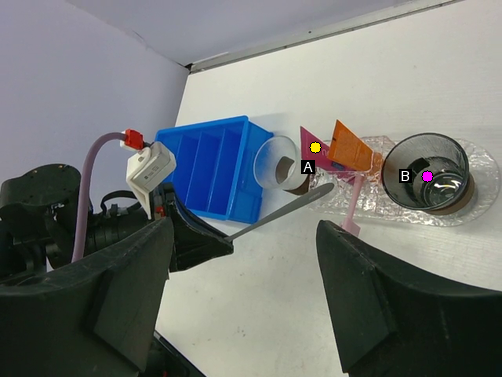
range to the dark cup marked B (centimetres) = 38
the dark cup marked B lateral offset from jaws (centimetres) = 22 right
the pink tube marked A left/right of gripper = right
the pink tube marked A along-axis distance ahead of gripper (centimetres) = 21
